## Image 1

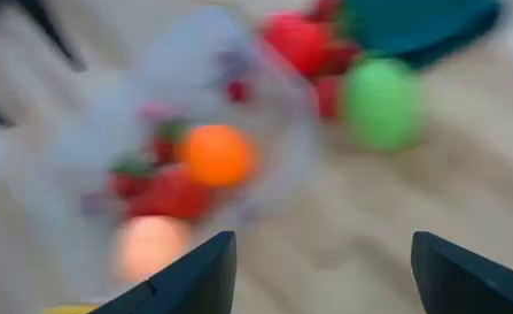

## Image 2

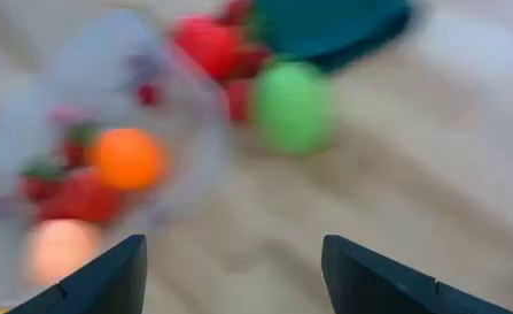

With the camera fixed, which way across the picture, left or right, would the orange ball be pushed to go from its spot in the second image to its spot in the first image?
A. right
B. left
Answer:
A
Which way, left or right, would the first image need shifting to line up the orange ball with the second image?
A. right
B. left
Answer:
B
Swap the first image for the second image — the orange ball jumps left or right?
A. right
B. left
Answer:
B
